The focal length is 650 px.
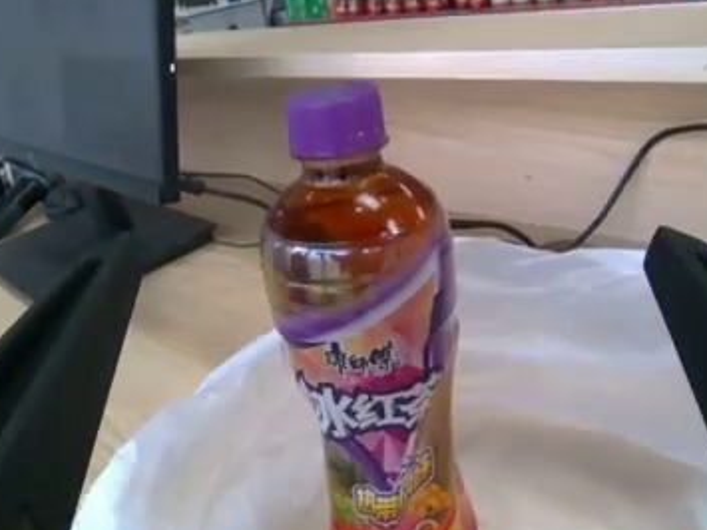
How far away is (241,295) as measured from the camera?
0.541m

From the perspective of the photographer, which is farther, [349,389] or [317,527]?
[317,527]

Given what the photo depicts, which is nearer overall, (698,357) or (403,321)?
(698,357)

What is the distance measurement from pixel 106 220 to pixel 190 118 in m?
0.184

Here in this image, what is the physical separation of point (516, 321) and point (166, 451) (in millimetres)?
169

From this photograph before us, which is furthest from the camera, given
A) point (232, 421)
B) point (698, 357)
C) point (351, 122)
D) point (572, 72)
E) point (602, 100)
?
point (602, 100)

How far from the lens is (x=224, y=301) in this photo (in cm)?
53.4

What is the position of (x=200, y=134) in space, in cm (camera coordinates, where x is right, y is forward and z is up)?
(-18.5, 78.9, 15.6)

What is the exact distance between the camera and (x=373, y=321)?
0.609 ft

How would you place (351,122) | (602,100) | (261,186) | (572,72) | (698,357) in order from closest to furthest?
(698,357)
(351,122)
(572,72)
(602,100)
(261,186)

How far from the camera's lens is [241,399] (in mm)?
290

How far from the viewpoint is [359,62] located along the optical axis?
19.27 inches

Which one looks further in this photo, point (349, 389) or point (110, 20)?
point (110, 20)

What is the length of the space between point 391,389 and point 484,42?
326 mm

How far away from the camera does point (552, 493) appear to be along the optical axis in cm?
30.8

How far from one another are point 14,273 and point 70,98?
196 mm

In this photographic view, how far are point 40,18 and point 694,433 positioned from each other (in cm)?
55.6

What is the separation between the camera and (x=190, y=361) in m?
0.464

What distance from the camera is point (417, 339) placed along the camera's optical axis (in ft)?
0.637

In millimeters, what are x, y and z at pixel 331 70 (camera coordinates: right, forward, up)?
(-17, 505, 149)

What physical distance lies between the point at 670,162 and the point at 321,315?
380 millimetres

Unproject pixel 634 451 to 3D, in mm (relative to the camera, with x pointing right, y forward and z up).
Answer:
(133, 305, -88)

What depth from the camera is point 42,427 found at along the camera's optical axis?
8.1 cm
